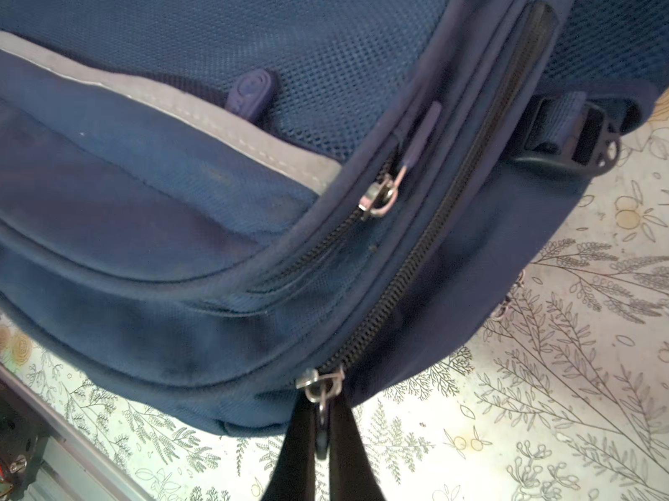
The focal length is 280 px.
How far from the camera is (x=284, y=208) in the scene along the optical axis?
7.1cm

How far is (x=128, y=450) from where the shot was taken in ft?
0.81

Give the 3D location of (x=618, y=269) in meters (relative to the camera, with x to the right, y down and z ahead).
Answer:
(0.156, 0.010, 0.161)

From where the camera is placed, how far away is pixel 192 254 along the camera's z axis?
2.94 inches

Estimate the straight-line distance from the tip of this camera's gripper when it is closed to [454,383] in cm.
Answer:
11.8

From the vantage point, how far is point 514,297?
0.17m

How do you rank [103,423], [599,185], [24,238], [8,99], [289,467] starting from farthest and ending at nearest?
[103,423]
[599,185]
[8,99]
[24,238]
[289,467]

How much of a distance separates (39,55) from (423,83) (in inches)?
6.36

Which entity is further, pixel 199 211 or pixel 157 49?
pixel 157 49

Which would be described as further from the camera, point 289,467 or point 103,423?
point 103,423

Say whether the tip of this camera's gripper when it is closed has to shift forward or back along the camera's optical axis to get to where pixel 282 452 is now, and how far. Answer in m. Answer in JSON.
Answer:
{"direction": "back", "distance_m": 0.029}

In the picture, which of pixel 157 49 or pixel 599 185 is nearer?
pixel 157 49

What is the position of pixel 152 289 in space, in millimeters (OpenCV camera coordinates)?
(-49, 10, 74)

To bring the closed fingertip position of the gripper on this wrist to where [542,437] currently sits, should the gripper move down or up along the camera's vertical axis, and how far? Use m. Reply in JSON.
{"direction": "down", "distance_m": 0.049}

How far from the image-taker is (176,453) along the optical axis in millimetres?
232

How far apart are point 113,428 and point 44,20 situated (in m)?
0.29

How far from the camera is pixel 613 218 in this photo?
0.16 meters

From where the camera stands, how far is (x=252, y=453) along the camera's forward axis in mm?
213

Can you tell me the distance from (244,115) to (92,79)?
0.235 feet

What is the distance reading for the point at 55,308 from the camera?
9.5cm

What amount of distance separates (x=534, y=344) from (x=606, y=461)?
0.06 m

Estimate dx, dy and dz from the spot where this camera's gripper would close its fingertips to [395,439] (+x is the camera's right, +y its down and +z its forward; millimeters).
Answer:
(44, 66, 90)

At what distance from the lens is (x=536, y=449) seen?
0.16 m

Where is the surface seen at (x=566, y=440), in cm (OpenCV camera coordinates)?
(12.6, 9.7, 16.1)

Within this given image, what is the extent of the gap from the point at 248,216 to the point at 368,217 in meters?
0.03

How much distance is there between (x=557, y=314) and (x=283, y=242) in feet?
0.57

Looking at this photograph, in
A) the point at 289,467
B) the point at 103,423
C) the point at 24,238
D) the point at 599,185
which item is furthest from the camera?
the point at 103,423
